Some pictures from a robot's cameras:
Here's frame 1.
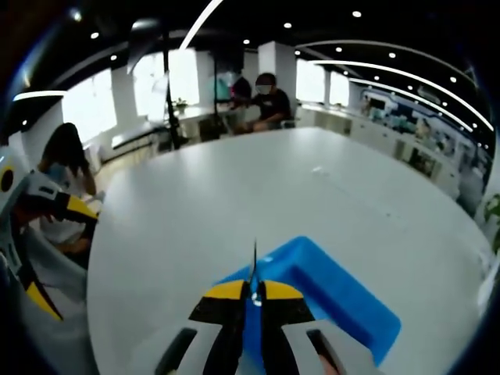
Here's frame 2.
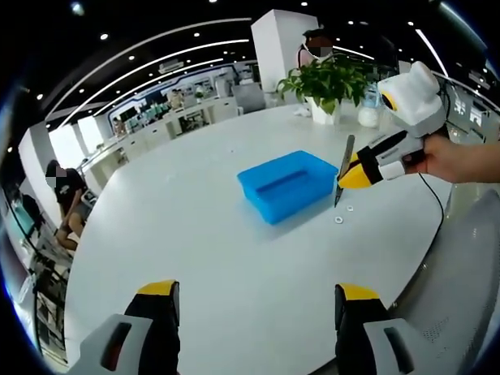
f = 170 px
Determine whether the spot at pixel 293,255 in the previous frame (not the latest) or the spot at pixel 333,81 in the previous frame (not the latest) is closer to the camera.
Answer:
the spot at pixel 293,255 in the previous frame (not the latest)
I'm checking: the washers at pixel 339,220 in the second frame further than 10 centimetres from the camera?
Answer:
yes
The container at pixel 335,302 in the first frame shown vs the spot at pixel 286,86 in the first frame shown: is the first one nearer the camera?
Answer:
yes
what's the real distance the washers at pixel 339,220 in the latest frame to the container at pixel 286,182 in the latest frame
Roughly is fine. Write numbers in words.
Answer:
fifteen centimetres
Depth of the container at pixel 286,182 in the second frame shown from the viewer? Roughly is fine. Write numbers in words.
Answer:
thirty-seven centimetres
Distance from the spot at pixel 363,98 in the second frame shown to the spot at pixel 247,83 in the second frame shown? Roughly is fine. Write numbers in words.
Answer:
two hundred forty-three centimetres
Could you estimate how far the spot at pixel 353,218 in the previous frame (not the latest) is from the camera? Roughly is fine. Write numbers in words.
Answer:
twenty-eight centimetres
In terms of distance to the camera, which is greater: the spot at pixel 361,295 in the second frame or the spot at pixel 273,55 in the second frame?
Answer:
the spot at pixel 273,55 in the second frame
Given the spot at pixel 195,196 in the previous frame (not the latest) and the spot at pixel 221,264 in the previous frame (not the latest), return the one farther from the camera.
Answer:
the spot at pixel 195,196 in the previous frame (not the latest)
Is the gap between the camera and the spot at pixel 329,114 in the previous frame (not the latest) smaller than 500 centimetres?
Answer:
yes
